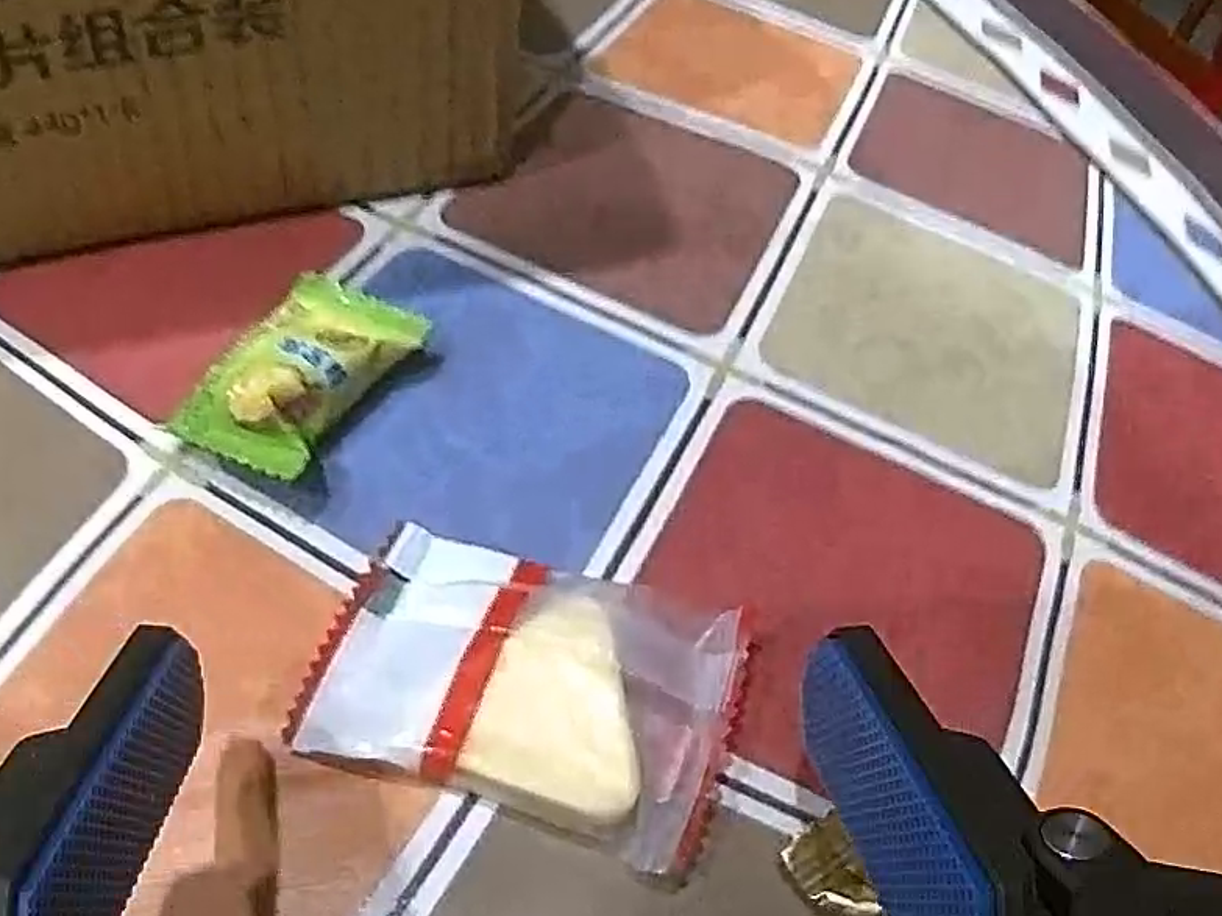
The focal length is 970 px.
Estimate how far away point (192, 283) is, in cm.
19.7
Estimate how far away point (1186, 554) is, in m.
0.156
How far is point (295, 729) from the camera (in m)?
0.132
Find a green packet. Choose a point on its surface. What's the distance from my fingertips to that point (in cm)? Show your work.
Where the fingertips would meet: at (510, 636), depth ≈ 12.9 cm
Green packet: at (301, 362), depth ≈ 16.5 cm
Ahead = object depth − fingertip depth = 16.5 − 12.9 = 3.6 cm
Right of the fingertips ≈ -3.6 cm
Down from the fingertips ≈ -3.8 cm
Distance = √(ahead² + right² + down²) = √(3.6² + (-3.6)² + (-3.8)²) = 6.4 cm
